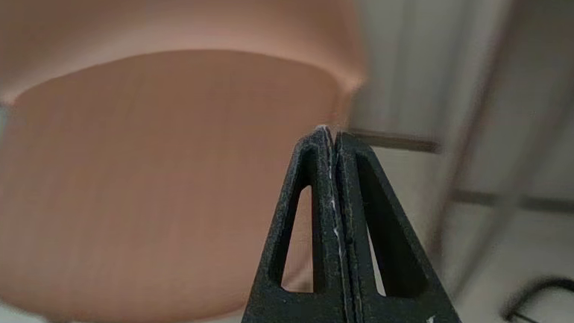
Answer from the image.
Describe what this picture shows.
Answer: A closed black gripper is in front of a blurry, tan-pink chair, with a pale floor and a light-coloured wall or panel behind.
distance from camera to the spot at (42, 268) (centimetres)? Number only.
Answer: 52.5
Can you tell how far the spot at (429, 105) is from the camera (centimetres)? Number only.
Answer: 94.1
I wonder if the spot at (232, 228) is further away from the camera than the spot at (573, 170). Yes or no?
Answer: no
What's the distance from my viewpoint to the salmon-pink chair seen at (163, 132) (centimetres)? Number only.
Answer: 59.4
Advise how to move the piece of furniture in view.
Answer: Grip it firmly and avoid scratching the seat.
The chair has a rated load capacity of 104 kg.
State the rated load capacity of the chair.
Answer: 104 kg
